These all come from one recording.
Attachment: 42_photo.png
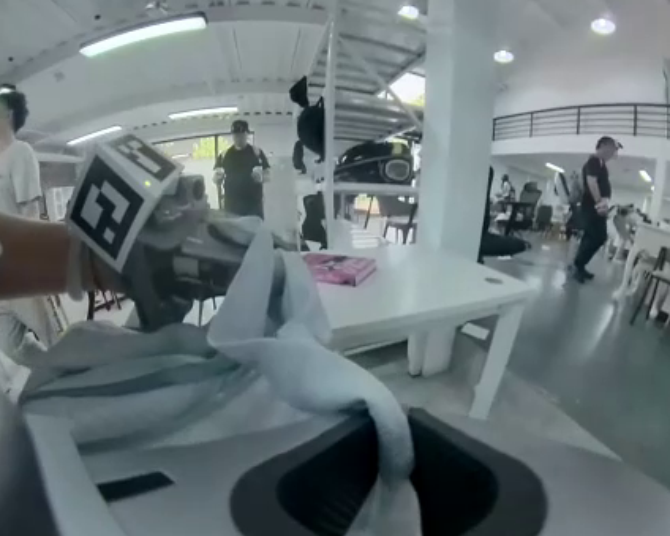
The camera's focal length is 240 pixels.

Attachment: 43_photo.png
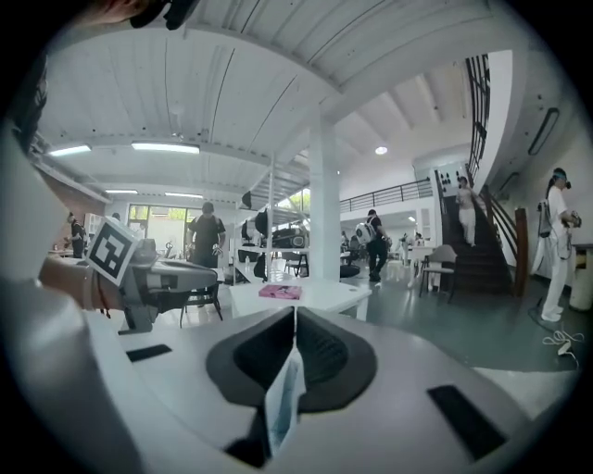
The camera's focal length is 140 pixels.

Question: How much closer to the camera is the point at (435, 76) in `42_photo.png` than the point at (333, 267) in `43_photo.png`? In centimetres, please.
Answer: 51.1 cm

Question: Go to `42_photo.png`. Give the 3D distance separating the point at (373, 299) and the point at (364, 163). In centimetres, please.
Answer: about 88.8 cm

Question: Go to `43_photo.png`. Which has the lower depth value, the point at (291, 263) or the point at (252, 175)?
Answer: the point at (291, 263)

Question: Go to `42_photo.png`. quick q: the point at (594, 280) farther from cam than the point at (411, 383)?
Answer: yes

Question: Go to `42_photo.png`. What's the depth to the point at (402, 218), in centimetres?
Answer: about 209.9 cm

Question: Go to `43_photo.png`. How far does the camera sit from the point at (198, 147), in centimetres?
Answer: about 165.8 cm

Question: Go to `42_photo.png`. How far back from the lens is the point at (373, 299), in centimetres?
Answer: about 51.7 cm

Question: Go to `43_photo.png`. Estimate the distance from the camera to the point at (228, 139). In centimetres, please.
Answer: about 197.6 cm

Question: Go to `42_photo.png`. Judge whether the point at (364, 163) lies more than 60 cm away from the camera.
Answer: yes

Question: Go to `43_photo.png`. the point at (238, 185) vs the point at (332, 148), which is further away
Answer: the point at (238, 185)

